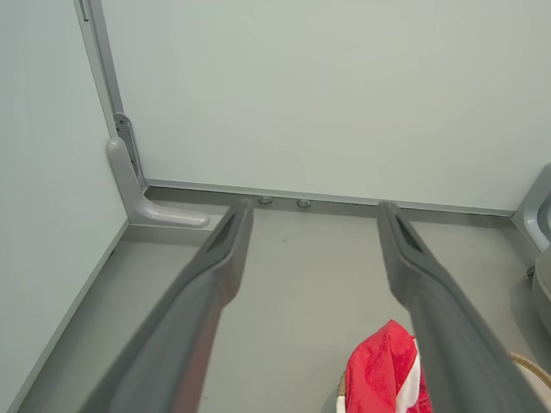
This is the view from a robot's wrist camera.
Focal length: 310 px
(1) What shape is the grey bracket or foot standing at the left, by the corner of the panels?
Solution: Like a letter L
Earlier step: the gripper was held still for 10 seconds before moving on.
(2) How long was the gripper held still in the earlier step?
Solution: The gripper was held still for 10 seconds.
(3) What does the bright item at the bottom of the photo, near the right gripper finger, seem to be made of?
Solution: Fabric
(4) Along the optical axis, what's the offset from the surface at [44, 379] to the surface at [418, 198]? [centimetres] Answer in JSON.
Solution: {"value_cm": 31.1}
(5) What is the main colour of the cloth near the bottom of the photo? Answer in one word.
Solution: Red
